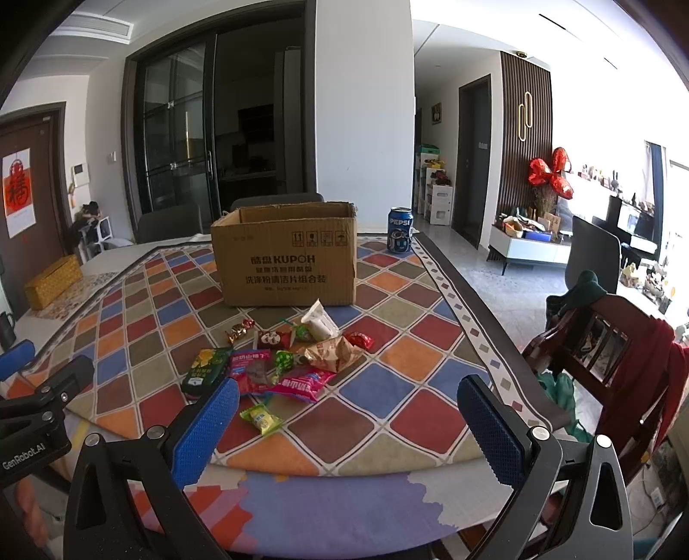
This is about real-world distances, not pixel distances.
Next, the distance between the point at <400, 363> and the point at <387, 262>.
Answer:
32.5 centimetres
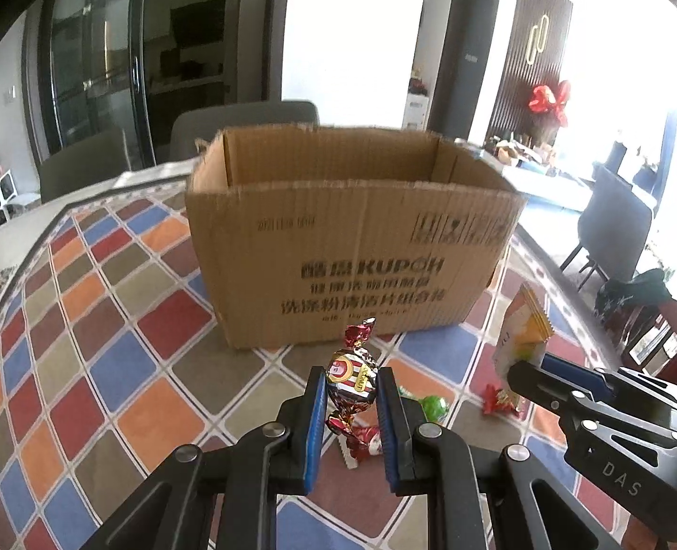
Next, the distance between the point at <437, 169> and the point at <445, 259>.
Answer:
14.4 centimetres
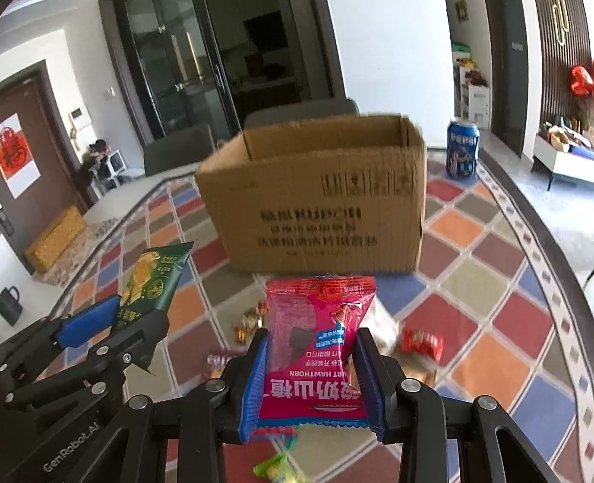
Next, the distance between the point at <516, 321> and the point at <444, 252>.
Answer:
13.0 centimetres
